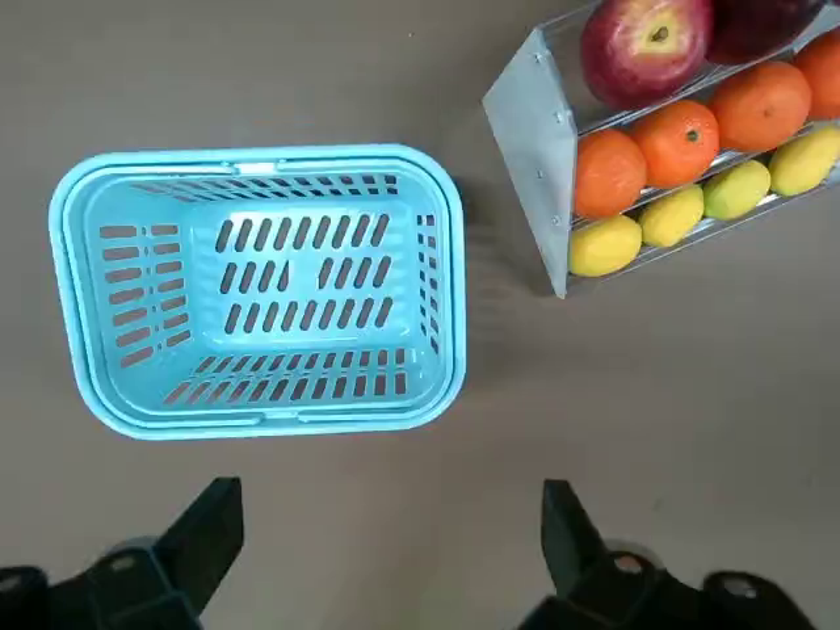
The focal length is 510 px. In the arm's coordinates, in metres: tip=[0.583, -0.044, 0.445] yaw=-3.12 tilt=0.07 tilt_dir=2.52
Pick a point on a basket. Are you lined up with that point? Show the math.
Basket: pixel (453, 282)
Spot straight below the gripper: (399, 301)
Offset right in the image ≈ 0.045 m
Offset up in the image ≈ 0.038 m
Image right, in the arm's axes = (cos(yaw), sin(yaw)) = (cos(-3.12), sin(-3.12)) = (-1.000, -0.022)
Image up, in the arm's axes = (-sin(yaw), cos(yaw)) = (0.022, -1.000)
Move = offset right * image right + offset up * image up = 0.045 * (-1.000, -0.022) + 0.038 * (0.022, -1.000) = (-0.044, -0.039) m
Goal = tip + move = (0.583, -0.044) + (-0.044, -0.039) = (0.539, -0.083) m
Distance to move = sqrt((-0.044)^2 + (-0.039)^2) = 0.059 m
Lined up (within 0.02 m)? 0.059 >= 0.02, so no
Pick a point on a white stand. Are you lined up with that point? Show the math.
White stand: pixel (530, 171)
Spot straight below the gripper: (399, 301)
Offset right in the image ≈ 0.129 m
Offset up in the image ≈ 0.137 m
Image right, in the arm's axes = (cos(yaw), sin(yaw)) = (cos(-3.12), sin(-3.12)) = (-1.000, -0.022)
Image up, in the arm's axes = (-sin(yaw), cos(yaw)) = (0.022, -1.000)
Move = offset right * image right + offset up * image up = 0.129 * (-1.000, -0.022) + 0.137 * (0.022, -1.000) = (-0.126, -0.140) m
Goal = tip + move = (0.583, -0.044) + (-0.126, -0.140) = (0.457, -0.184) m
Distance to move = sqrt((-0.126)^2 + (-0.140)^2) = 0.188 m
Lined up (within 0.02 m)? 0.188 >= 0.02, so no
